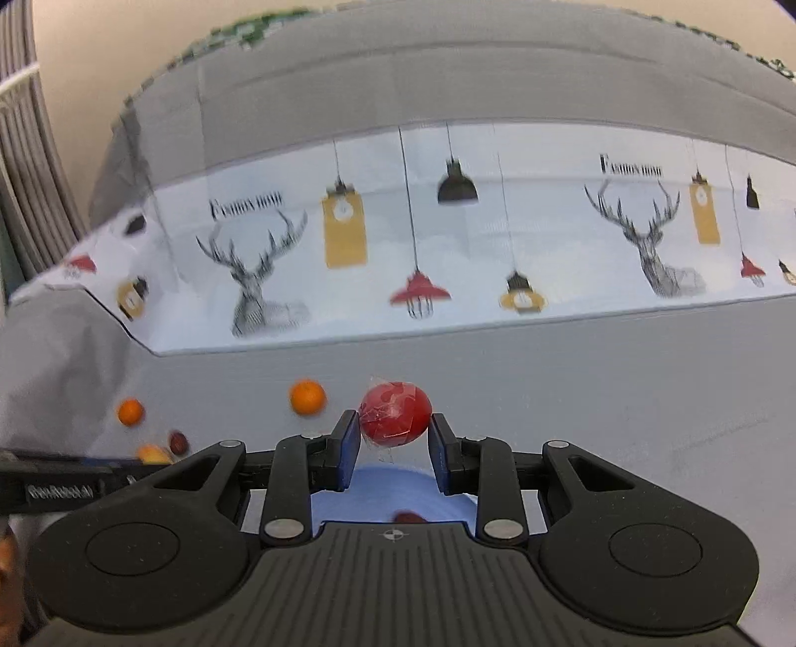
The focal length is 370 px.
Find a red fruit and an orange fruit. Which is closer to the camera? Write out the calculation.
Red fruit: pixel (393, 412), depth ≈ 13.9 cm
Orange fruit: pixel (308, 396), depth ≈ 37.4 cm
Comparison: 13.9 < 37.4
Answer: red fruit
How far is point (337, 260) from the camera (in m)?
0.53
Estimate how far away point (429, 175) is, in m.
0.50
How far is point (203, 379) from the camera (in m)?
0.44
